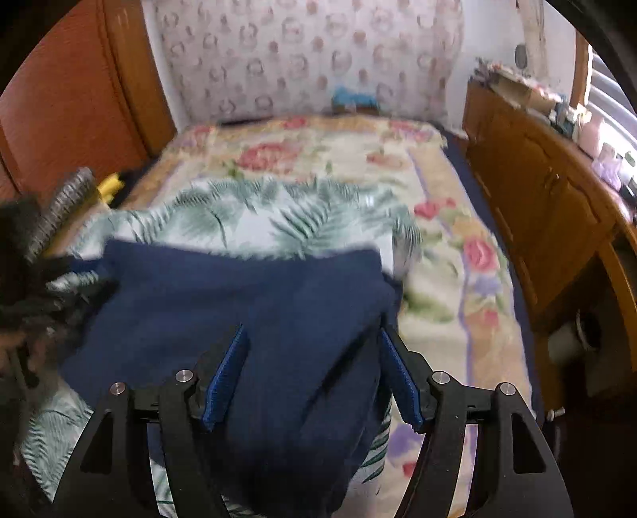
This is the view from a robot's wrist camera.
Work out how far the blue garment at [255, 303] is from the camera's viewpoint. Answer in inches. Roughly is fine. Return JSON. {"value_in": 6}
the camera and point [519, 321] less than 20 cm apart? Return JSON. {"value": false}
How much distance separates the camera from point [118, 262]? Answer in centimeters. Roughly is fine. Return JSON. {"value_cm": 18}
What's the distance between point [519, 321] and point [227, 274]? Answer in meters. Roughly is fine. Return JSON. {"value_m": 0.59}
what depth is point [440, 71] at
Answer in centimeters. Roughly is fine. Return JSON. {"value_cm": 115}
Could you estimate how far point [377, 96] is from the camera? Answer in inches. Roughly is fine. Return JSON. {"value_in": 57}
